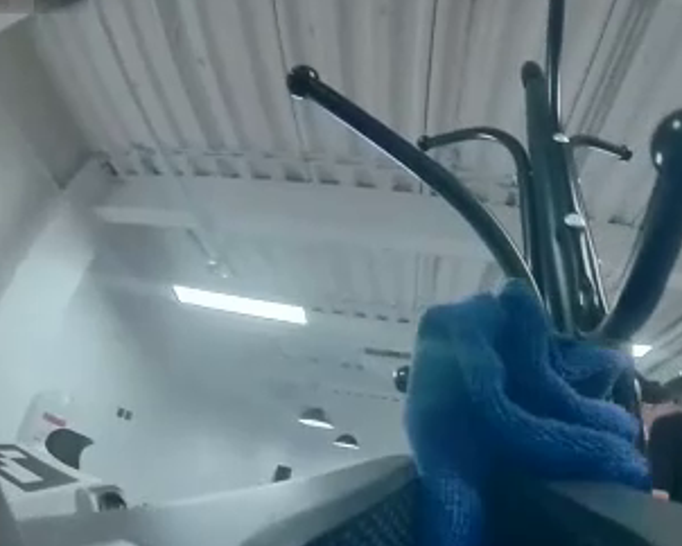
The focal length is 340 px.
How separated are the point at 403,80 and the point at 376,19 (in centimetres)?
33.7

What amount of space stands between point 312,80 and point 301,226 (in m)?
2.154

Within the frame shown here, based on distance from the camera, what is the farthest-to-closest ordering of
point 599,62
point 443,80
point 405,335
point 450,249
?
1. point 405,335
2. point 450,249
3. point 443,80
4. point 599,62

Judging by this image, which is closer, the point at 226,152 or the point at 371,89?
the point at 371,89

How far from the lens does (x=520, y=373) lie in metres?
0.086

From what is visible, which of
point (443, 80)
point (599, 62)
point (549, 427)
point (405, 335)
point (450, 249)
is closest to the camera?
point (549, 427)

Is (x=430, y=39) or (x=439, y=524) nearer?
(x=439, y=524)

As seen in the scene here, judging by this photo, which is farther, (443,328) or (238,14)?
(238,14)

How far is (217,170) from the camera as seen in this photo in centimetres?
268.6

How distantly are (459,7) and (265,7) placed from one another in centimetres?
96.5

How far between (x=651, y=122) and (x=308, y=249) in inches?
106.65

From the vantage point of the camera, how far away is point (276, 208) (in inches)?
97.22

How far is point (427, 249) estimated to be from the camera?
2173 mm

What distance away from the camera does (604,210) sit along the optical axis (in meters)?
1.780

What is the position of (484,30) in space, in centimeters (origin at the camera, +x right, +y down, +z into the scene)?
(57.0, -113.6, 129.2)

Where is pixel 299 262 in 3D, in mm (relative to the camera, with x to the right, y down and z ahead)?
(-394, -96, 3334)

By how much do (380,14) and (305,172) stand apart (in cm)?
121.8

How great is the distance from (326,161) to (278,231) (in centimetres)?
57.3

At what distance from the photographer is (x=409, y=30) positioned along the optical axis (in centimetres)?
143.1

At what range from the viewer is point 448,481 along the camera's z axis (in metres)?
0.082

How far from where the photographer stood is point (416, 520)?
0.269 ft

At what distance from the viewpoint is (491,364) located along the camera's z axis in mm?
85

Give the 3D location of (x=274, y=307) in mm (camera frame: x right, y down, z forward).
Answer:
(-543, 278, 2872)
